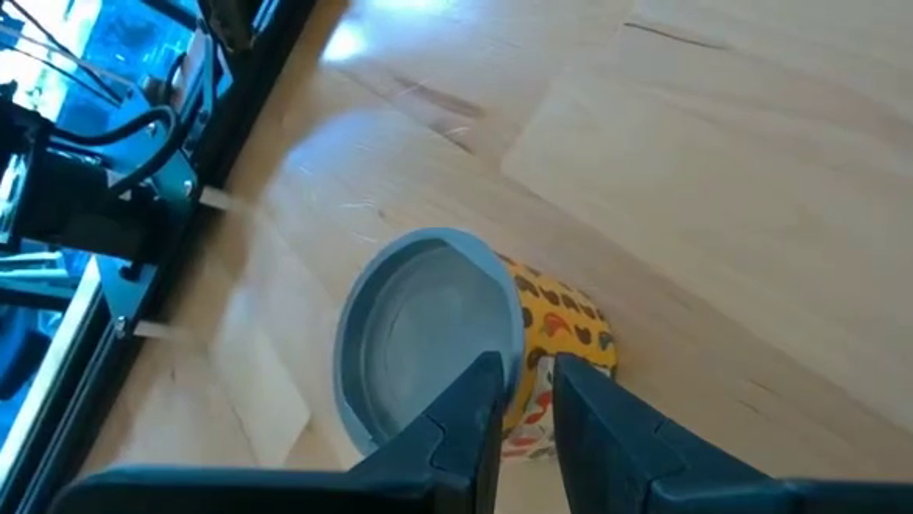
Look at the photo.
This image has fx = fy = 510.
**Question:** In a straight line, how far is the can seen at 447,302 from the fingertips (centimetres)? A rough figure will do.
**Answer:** 3 cm away.

